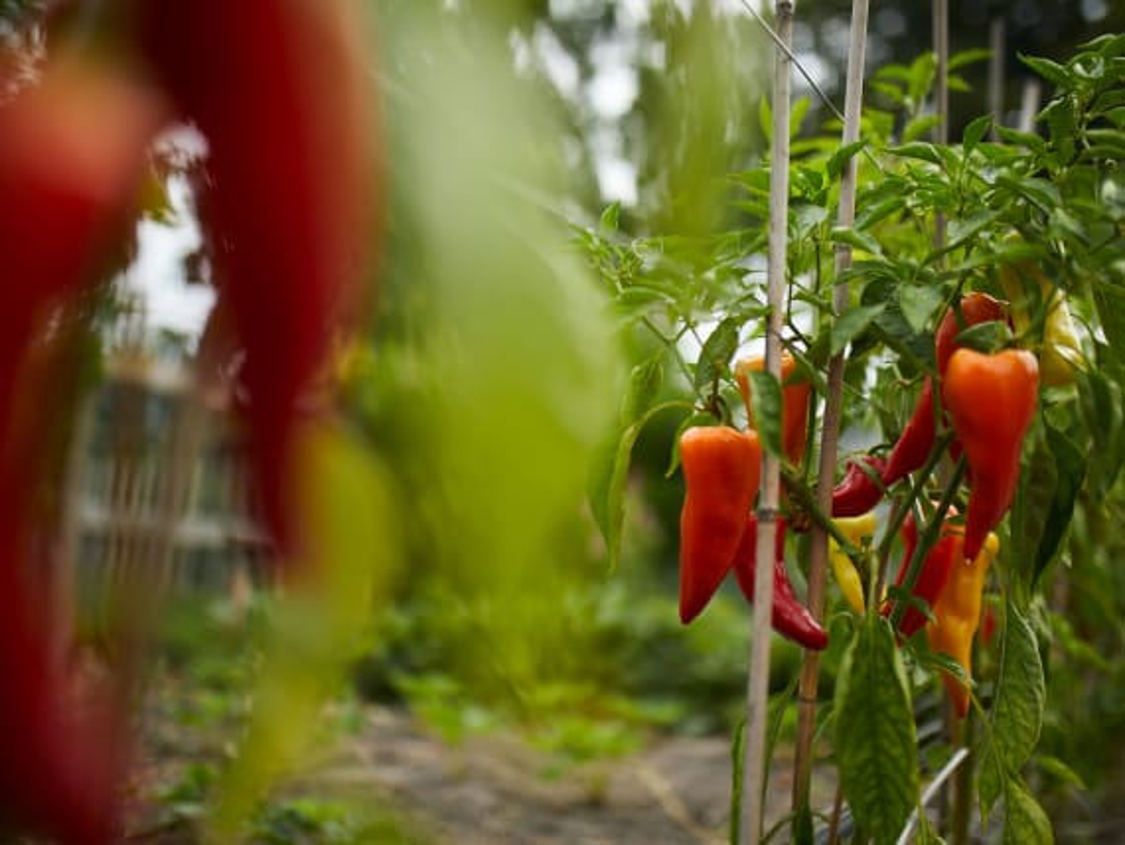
Whats the length of the dark green leaf near (1013, 707) 10.2 cm
Please estimate the real-world length of the red chili pepper near (991, 429), taking its longest visible dimension. 9.6 cm
Guess the length of the yellow pepper near (962, 618). 11.1 cm
